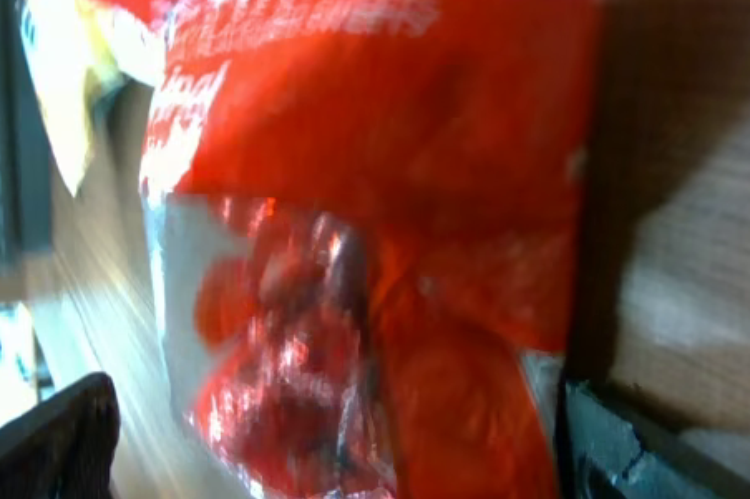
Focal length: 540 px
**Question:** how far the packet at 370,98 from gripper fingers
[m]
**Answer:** 0.053 meters

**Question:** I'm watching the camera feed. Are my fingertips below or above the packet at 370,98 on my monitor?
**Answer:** below

